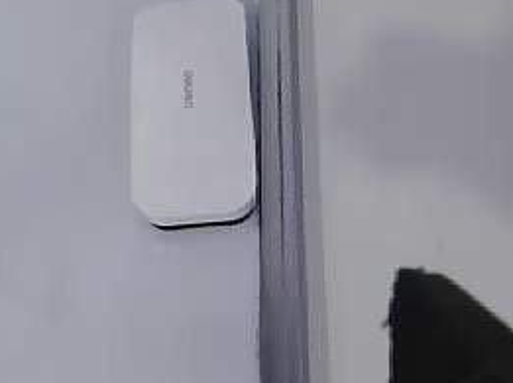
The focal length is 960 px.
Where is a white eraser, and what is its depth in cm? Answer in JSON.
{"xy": [195, 175], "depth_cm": 46.6}
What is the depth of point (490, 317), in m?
0.105
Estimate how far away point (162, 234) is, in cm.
48.7
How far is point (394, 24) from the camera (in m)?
0.538
